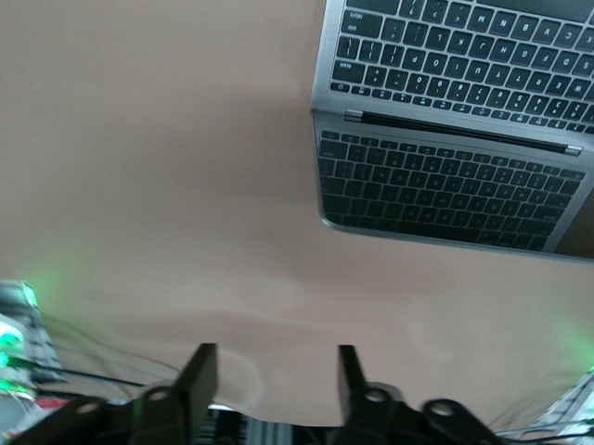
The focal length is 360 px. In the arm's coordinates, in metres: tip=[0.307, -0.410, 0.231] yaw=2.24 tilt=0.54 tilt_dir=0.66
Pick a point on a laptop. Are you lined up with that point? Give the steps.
Laptop: at (452, 113)
Going straight down, the gripper lands at: (289, 149)
Gap right in the picture ≈ 0.152 m
Gap up in the picture ≈ 0.034 m
Picture right, in the arm's axes = (cos(yaw), sin(yaw)) = (cos(2.24), sin(2.24)) = (-0.620, 0.784)
Picture up, in the arm's axes = (-sin(yaw), cos(yaw)) = (-0.784, -0.620)
Move = gap right * picture right + gap up * picture up = 0.152 * (-0.620, 0.784) + 0.034 * (-0.784, -0.620) = (-0.121, 0.098) m
New position = tip + move = (0.307, -0.410) + (-0.121, 0.098) = (0.186, -0.312) m
Length of the move = sqrt((-0.121)^2 + 0.098^2) = 0.156 m
Lined up (within 0.02 m)? 0.156 >= 0.02, so no
